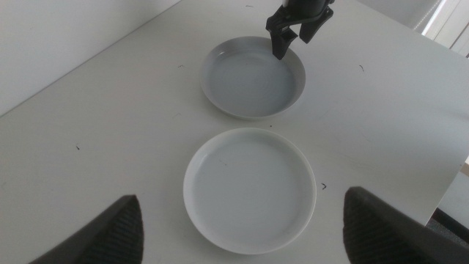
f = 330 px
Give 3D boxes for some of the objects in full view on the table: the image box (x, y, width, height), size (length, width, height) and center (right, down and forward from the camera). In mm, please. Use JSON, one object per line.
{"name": "white plate", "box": [183, 128, 133, 126], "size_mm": [187, 184, 23], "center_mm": [19, 82, 489]}

